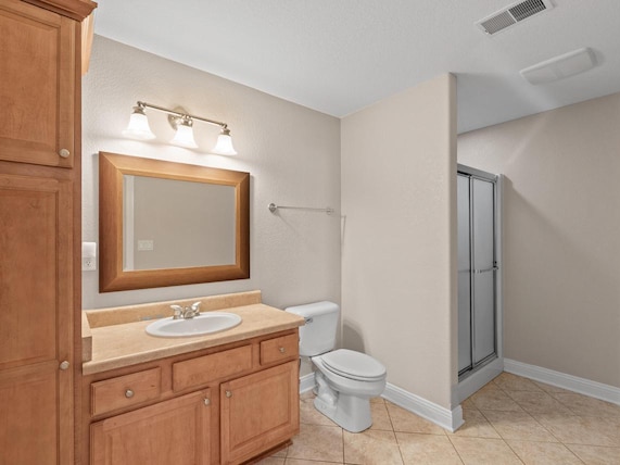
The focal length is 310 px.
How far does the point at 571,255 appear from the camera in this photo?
2816 mm

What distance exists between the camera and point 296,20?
65.0 inches

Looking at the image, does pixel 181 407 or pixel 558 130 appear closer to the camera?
pixel 181 407

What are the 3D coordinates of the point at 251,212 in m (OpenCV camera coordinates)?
(-0.45, -0.15, 2.33)

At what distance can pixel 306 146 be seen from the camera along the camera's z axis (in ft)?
8.91

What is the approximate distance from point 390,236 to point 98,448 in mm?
2206

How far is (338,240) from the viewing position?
9.69 feet

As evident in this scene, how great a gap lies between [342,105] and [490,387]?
2801 millimetres

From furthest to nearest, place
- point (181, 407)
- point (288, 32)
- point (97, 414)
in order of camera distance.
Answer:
point (288, 32) → point (181, 407) → point (97, 414)

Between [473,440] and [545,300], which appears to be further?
[545,300]

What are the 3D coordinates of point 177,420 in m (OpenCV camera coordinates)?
(-0.62, 0.88, 1.42)

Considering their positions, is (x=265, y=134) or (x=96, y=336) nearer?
(x=96, y=336)

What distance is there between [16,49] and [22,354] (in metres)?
1.04

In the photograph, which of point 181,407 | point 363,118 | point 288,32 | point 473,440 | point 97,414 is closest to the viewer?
point 97,414

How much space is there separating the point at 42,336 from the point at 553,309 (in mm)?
3671

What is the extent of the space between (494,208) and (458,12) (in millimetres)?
2054

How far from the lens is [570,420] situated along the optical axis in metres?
2.31

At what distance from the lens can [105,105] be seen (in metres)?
1.71

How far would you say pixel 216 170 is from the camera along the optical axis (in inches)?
83.6

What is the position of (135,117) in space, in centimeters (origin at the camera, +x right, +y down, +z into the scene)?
(-100, -66, 172)

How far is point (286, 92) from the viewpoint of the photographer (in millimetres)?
2462

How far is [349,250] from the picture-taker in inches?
115

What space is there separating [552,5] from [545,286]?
2332mm
